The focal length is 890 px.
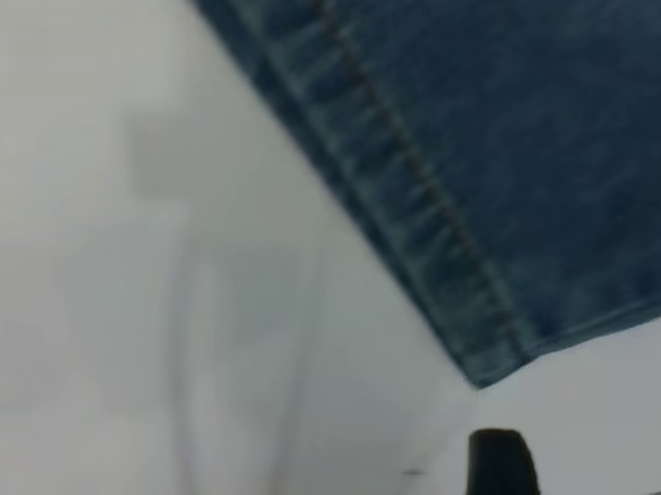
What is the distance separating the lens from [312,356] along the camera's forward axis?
0.976 feet

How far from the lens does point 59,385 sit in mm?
310

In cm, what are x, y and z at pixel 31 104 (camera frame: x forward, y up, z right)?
(27.5, 4.2, -8.7)

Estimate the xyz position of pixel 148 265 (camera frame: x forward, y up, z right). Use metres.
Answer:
(0.291, -0.006, -0.058)

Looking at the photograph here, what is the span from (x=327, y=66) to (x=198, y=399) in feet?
0.401

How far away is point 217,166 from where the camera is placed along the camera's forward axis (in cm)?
27.4

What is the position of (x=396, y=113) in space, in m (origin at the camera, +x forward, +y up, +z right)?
(0.255, 0.038, 0.019)

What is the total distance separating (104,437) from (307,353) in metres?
0.075

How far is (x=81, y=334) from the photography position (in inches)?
11.91

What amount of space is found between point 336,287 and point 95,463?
10.6cm

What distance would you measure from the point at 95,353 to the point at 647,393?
0.594 feet

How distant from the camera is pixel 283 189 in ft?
0.896

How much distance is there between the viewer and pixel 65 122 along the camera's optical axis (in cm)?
27.7

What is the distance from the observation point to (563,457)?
0.947ft

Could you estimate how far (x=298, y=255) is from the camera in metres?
0.282

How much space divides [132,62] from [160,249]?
0.058m

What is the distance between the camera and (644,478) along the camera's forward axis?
292 millimetres

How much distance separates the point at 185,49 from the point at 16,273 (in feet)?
0.305
